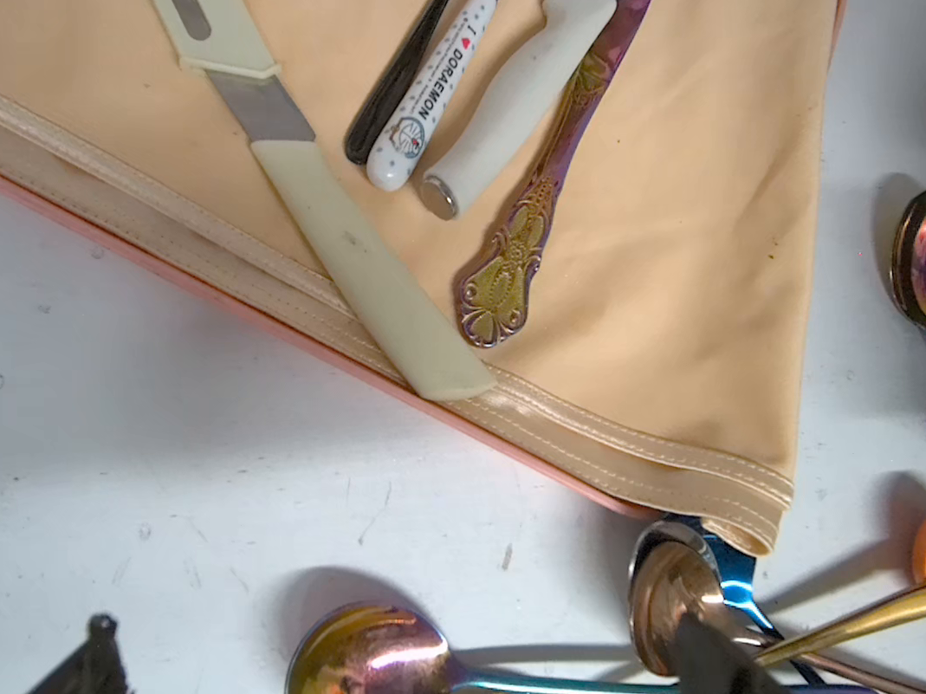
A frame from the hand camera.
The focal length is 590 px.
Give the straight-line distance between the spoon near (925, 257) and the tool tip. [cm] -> around 29.0 centimetres
